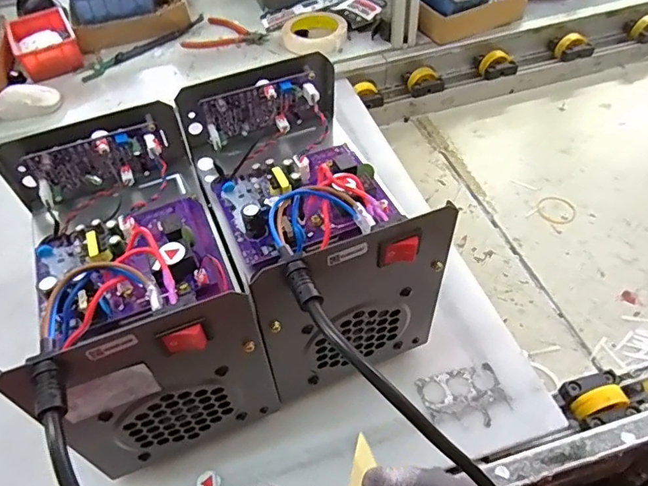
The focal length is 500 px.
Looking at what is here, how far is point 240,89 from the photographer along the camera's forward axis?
0.459 m

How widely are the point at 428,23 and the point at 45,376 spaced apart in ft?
2.497

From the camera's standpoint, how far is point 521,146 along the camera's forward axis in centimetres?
78.4

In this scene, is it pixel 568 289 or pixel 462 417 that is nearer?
pixel 462 417

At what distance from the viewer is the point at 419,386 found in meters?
0.462

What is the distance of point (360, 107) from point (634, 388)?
0.498 meters

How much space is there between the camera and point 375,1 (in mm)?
879

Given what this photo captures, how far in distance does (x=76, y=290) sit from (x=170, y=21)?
72.0 cm

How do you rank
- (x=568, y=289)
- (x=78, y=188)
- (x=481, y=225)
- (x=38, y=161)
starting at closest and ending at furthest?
1. (x=38, y=161)
2. (x=78, y=188)
3. (x=568, y=289)
4. (x=481, y=225)

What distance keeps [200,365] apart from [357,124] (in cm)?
47.4

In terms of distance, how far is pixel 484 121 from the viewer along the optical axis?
0.830 m

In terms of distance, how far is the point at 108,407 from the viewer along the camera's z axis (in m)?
0.329

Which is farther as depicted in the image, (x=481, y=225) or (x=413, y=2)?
(x=413, y=2)

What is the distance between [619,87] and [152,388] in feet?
2.947

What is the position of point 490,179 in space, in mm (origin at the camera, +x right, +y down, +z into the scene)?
(241, -91, 741)

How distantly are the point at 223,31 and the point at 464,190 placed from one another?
52.4 centimetres

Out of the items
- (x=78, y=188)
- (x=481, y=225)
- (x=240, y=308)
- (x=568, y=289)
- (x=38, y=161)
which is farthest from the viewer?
(x=481, y=225)

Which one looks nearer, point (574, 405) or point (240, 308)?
point (240, 308)

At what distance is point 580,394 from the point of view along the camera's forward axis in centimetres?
46.9

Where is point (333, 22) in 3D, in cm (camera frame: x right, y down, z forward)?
(1.6, -37.3, 86.6)

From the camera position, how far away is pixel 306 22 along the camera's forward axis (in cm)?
87.4

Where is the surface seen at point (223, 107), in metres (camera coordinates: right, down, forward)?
(-0.090, -0.121, 0.451)

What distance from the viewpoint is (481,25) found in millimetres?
842
